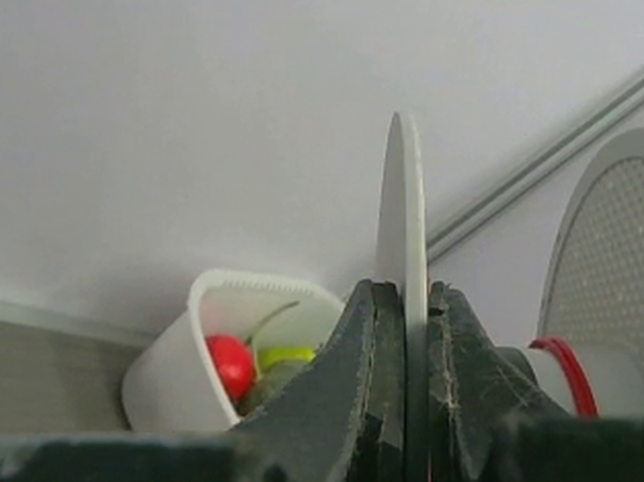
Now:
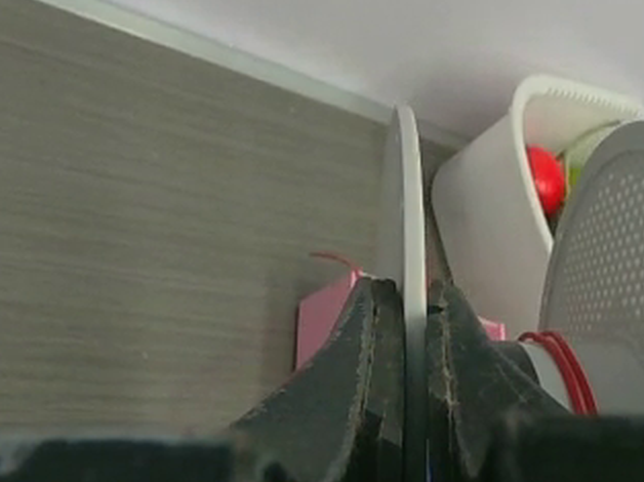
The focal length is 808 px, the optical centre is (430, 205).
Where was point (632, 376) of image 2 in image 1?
moved
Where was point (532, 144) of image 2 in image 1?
[214, 333]
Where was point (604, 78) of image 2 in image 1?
[276, 266]
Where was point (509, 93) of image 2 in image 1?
[185, 289]
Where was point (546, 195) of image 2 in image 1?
[235, 379]
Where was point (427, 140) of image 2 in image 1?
[109, 342]
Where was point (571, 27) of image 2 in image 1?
[236, 224]
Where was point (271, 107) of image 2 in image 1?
out of view
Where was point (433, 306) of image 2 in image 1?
on the gripper
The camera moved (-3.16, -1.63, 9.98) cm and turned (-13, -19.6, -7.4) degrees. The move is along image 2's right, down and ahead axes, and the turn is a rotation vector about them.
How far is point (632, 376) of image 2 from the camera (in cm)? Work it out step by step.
Same point in image 1: it moved, so can't triangulate
Depth by eye: about 19.1 cm
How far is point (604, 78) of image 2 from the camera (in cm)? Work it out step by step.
Same point in image 1: (276, 266)
Lens distortion: small
With the camera's turn undone = (276, 266) rotated by (13, 19.6, 7.4) degrees = (561, 78)
Disparity in x = 561 - 604 = -43 px
Pixels from centre = 561 - 430 = 131 px
Depth = (focal length * move right - pixels from centre * move ahead) / disparity = (808 * (-3.16) - 131 * 9.98) / (-43) = (-2553.28 - 1307.38) / (-43) = -3860.66 / (-43) = 89.8 cm
